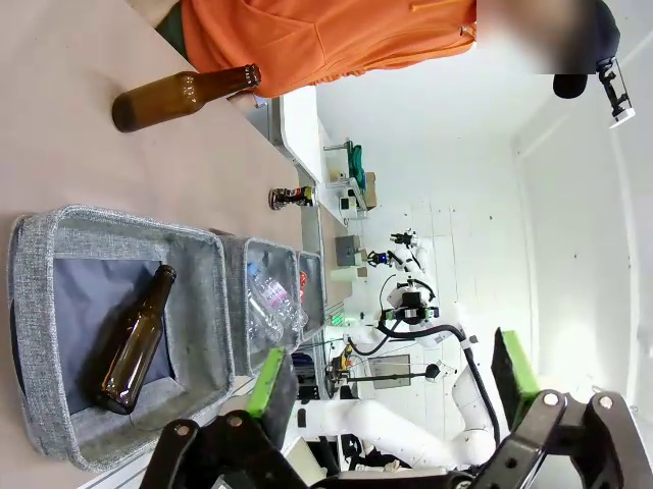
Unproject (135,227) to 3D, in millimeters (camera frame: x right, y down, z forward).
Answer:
(-210, -25, 369)

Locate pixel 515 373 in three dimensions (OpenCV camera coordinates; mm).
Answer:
(60, 39, 102)

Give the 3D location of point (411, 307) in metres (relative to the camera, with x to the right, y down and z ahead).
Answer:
(0.238, 0.160, 1.011)

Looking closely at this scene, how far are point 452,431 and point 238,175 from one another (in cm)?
368.5

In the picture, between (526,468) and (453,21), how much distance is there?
29.12 inches

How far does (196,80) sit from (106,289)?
25.3 cm

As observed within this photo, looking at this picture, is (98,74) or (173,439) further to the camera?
(98,74)

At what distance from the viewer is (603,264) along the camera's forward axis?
2.110m

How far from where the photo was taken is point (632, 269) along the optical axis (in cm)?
177.6

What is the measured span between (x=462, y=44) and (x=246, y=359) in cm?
71.4

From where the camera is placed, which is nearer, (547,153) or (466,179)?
(547,153)

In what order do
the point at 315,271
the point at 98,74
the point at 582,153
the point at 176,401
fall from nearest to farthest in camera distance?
the point at 98,74, the point at 176,401, the point at 315,271, the point at 582,153

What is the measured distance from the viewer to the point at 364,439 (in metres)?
0.923

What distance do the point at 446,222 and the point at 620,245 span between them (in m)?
1.880

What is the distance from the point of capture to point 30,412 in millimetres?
210

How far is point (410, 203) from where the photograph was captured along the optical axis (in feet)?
12.138

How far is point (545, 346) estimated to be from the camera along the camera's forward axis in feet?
10.106

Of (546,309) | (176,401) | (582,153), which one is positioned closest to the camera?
(176,401)

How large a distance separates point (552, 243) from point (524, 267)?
0.549m

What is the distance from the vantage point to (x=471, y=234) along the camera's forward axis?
352.5 cm

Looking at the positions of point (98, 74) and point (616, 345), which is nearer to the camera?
point (98, 74)

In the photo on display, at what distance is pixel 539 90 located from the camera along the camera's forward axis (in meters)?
2.400

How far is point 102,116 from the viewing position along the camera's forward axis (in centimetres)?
36.5
